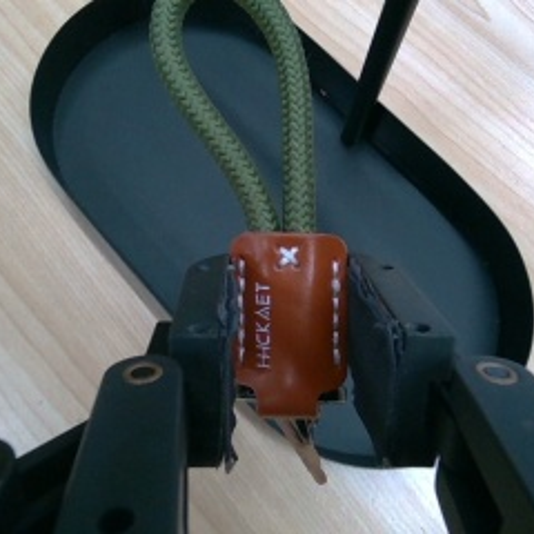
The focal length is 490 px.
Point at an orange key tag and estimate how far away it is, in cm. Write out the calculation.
Location: (290, 265)
Opposite edges: (289, 234), (289, 417)
Size in the image = 417 - 234 = 183 px
Real size: about 3.7 cm
Depth = focal length * real size / size in the image = 490 * 3.7 / 183 = 9.9 cm
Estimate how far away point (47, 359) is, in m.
0.250
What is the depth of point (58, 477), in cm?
6.5
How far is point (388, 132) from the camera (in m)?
0.263
